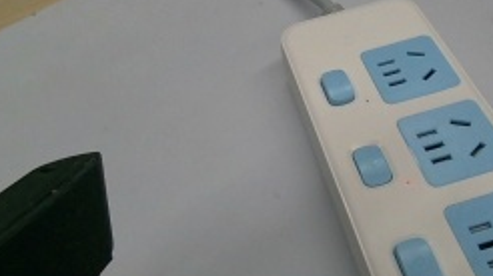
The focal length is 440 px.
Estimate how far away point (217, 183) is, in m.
0.21
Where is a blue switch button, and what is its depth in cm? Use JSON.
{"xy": [413, 255], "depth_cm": 14.4}
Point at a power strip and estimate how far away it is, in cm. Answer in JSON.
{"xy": [431, 177], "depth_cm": 16.1}
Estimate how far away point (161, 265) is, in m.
0.19
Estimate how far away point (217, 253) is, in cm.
18.7
